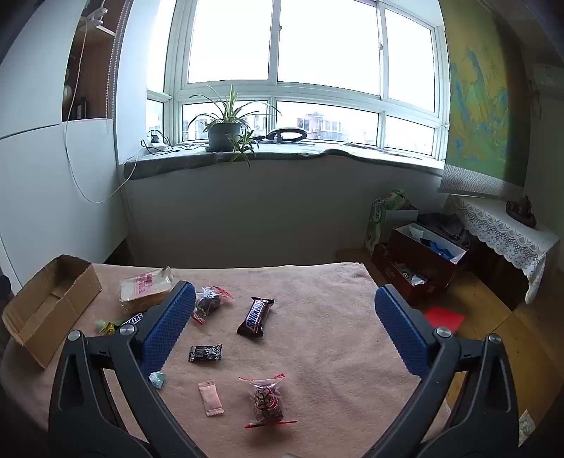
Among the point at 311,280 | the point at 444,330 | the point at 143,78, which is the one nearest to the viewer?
the point at 444,330

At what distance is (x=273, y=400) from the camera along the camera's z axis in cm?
17.6

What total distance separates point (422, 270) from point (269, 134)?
111.8 cm

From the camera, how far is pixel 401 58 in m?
1.26

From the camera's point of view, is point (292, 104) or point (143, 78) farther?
point (292, 104)

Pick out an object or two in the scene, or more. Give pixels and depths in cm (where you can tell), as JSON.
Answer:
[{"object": "small black packet", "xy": [205, 353], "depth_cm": 24.6}, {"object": "pink sachet", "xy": [210, 398], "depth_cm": 18.6}, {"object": "table", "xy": [335, 317], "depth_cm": 33.0}, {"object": "box", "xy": [49, 303]}, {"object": "chocolate bar", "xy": [256, 317], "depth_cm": 30.8}]

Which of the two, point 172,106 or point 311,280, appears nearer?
point 311,280

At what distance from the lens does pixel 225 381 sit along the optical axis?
21.6 cm

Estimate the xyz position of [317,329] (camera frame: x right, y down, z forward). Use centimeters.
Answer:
(5.4, 16.8, 30.7)

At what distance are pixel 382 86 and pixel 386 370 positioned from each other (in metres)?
1.87

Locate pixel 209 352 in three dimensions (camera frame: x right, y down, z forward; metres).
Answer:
(-0.102, 0.180, 0.249)

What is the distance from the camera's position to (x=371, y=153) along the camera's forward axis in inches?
38.39

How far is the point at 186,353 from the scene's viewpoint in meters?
0.25

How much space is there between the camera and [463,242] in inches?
28.48

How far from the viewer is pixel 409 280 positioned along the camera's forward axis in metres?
0.67

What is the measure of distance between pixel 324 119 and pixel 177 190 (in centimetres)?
119.7

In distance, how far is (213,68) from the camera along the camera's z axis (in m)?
1.21

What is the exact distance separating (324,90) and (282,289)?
1.49m
